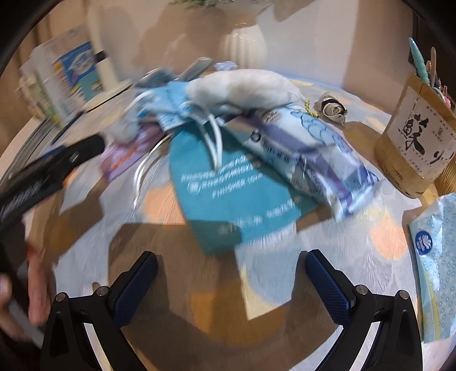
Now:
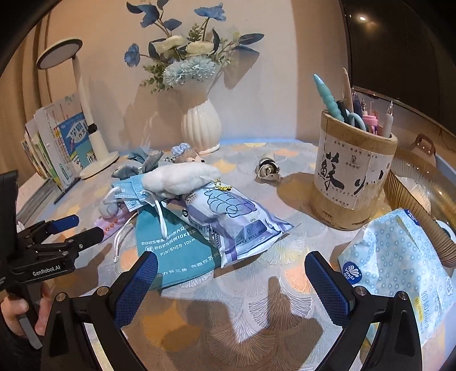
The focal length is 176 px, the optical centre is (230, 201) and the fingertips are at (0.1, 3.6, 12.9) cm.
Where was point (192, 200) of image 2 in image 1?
[275, 119]
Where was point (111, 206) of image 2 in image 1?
[130, 127]
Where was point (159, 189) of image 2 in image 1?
[220, 99]
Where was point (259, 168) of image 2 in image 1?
[323, 105]
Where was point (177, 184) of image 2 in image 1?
[263, 90]
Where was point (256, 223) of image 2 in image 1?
[362, 167]
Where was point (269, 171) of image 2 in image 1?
[337, 111]
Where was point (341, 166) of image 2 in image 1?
[427, 132]
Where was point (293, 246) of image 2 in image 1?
[374, 202]
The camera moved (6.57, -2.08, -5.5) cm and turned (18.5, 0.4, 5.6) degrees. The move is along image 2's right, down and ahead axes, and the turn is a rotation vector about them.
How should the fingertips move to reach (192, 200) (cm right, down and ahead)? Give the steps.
Match in image 1: (275, 119)
Lens distortion: significant, but it mostly cancels in the depth
Corrected for the turn = (275, 119) rotated by (-18.5, -0.4, -5.6) degrees = (265, 178)
Parallax in x = 265 − 192 = 73 px
Pixels from centre = 265 − 230 = 35 px
Depth = (focal length × move right − pixels from centre × move ahead) ÷ parallax = (176 × 6.57 − 35 × (-5.5)) ÷ 73 = (1156.32 − (-192.5)) ÷ 73 = 1348.82 ÷ 73 = 18.5 cm
Right of the camera = (x − centre x) × depth ÷ focal length = (192 − 230) × 18.5 ÷ 176 = -4.0 cm
Down from the camera = (y − centre y) × depth ÷ focal length = (200 − 201) × 18.5 ÷ 176 = -0.1 cm
Offset = (right, down, depth) − fingertips = (-4.0, -0.1, 18.5) − (0.1, 3.6, 12.9) = (-4.1, -3.7, 5.6) cm
Between the fingers? no
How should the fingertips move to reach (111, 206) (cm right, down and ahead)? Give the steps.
Match in image 1: (130, 127)
Lens distortion: too large to triangulate
Depth by eye ≈ 20.4 cm
Right of the camera ≈ -16.5 cm
Down from the camera ≈ 0.7 cm
Offset = (right, down, depth) − fingertips = (-16.5, 0.7, 20.4) − (0.1, 3.6, 12.9) = (-16.6, -2.9, 7.5) cm
Between the fingers? no
